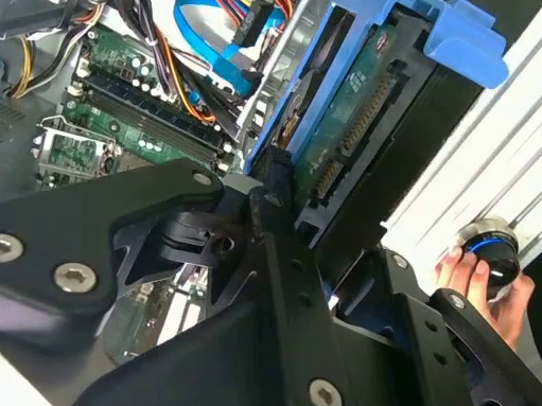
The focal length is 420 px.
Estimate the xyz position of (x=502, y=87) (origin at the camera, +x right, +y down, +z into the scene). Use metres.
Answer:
(0.223, -0.112, 0.400)

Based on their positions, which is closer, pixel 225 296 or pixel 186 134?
pixel 225 296

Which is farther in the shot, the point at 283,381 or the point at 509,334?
the point at 509,334

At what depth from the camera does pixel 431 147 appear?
10.4 cm

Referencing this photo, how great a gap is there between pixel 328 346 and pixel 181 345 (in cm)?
2.5

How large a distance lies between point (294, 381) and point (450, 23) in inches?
3.18

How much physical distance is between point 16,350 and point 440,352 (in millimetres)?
75

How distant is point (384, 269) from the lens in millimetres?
113

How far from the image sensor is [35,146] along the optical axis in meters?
0.403

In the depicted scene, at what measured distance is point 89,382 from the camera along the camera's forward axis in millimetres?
63

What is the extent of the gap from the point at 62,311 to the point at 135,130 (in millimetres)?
382

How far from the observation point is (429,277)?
0.512 meters

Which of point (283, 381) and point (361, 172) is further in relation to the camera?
point (361, 172)

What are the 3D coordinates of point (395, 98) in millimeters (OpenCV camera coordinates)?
(30, -26, 103)

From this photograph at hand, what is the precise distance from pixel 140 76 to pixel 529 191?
41.9 cm

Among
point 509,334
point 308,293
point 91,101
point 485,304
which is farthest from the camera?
point 509,334

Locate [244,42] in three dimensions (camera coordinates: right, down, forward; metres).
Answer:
(-0.013, -0.081, 0.215)

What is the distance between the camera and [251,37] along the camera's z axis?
216 mm

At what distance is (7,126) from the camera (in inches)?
14.18

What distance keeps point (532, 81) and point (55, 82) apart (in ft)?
1.494

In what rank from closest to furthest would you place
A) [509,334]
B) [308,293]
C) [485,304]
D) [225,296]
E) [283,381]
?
[283,381] < [308,293] < [225,296] < [485,304] < [509,334]

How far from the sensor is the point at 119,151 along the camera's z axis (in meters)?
0.428

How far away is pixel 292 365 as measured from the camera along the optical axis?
64mm
